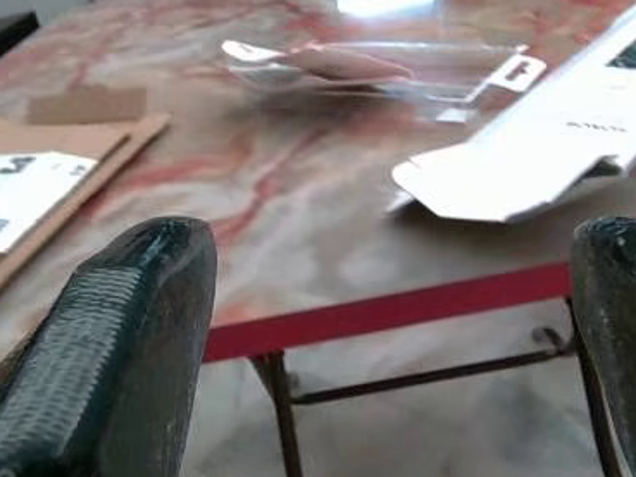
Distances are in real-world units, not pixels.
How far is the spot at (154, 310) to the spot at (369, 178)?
11.8 in.
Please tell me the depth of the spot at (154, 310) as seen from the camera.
2.9 in.
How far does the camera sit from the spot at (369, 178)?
14.4 in.
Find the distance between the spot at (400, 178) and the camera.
9.8 in.
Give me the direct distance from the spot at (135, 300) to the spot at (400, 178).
7.3 in.
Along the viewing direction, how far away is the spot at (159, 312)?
3.0 in.
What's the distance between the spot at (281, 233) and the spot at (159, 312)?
10.3 in.
